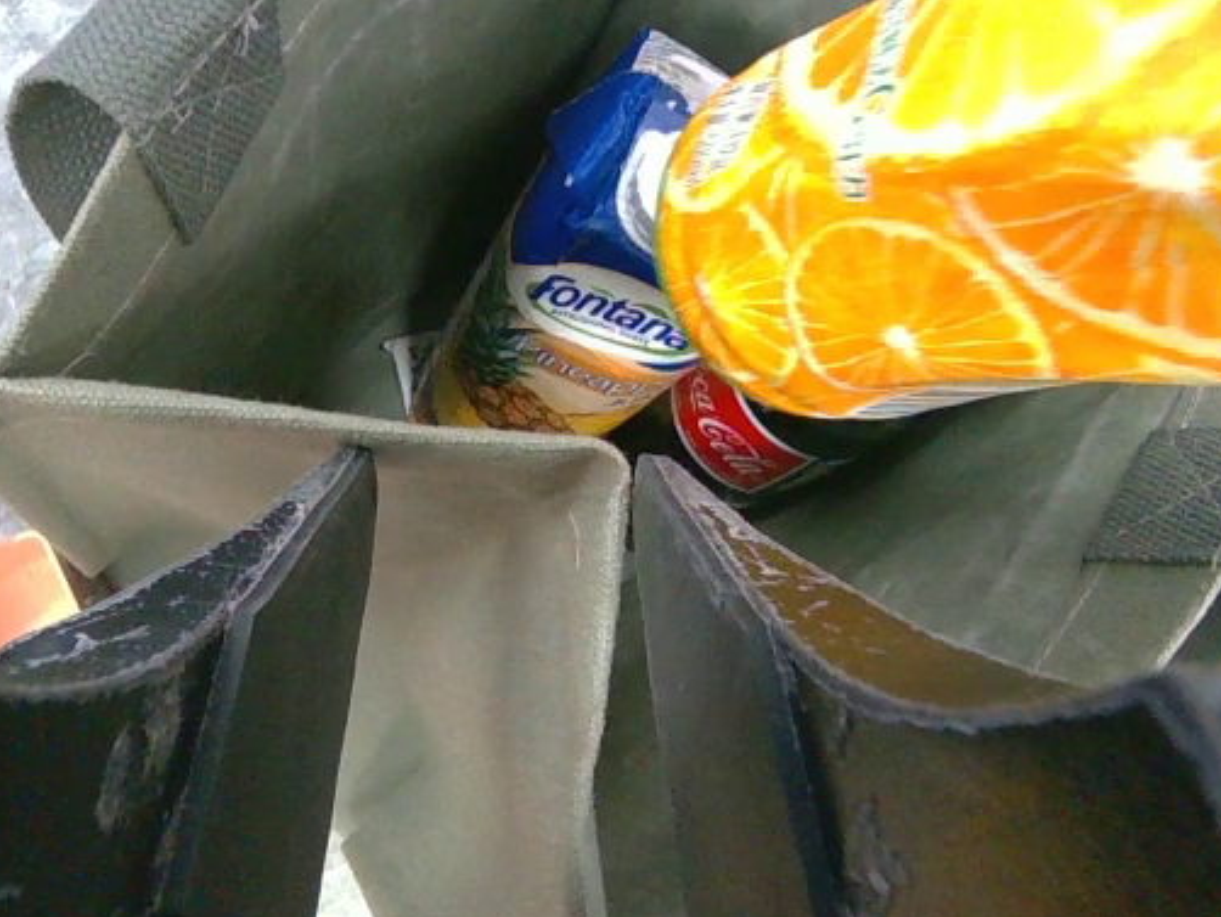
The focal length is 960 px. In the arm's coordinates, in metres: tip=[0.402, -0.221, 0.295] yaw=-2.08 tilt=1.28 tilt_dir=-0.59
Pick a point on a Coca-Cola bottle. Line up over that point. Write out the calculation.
Coca-Cola bottle: at (750, 451)
Spot straight below the gripper: (515, 479)
Error right in the picture ≈ 0.109 m
Error up in the picture ≈ 0.051 m
Picture right, in the arm's axes = (cos(yaw), sin(yaw)) = (cos(-2.08), sin(-2.08)) = (-0.487, -0.873)
Picture up, in the arm's axes = (-sin(yaw), cos(yaw)) = (0.873, -0.487)
Move = error right × picture right + error up × picture up = 0.109 × (-0.487, -0.873) + 0.051 × (0.873, -0.487) = (-0.009, -0.120) m
Goal = tip + move = (0.402, -0.221) + (-0.009, -0.120) = (0.393, -0.341) m
Length of the move = √((-0.009)² + (-0.120)²) = 0.120 m
Lined up already (within 0.02 m)? 0.120 ≥ 0.02, so no
